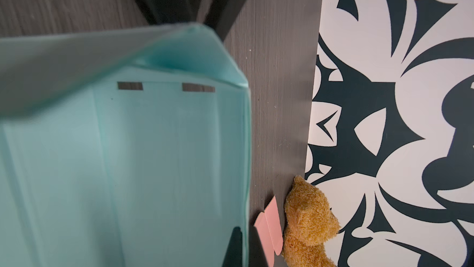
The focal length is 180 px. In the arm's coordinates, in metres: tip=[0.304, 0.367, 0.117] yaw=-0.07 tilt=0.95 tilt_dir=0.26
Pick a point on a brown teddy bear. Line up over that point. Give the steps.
Brown teddy bear: pixel (313, 226)
Going straight down, the gripper lands at: (144, 179)
Error right in the picture ≈ 0.281 m
Error up in the picture ≈ -0.183 m
Picture right, in the arm's axes = (cos(yaw), sin(yaw)) = (cos(-0.07), sin(-0.07)) = (0.998, -0.070)
Picture up, in the arm's axes = (-sin(yaw), cos(yaw)) = (0.070, 0.998)
Move = error right × picture right + error up × picture up = 0.281 × (0.998, -0.070) + (-0.183) × (0.070, 0.998) = (0.268, -0.202) m
Target = tip + move = (0.304, 0.367) + (0.268, -0.202) = (0.572, 0.165) m
Distance to move = √(0.268² + (-0.202)²) = 0.336 m
Already lined up (within 0.02 m)? 0.336 ≥ 0.02, so no
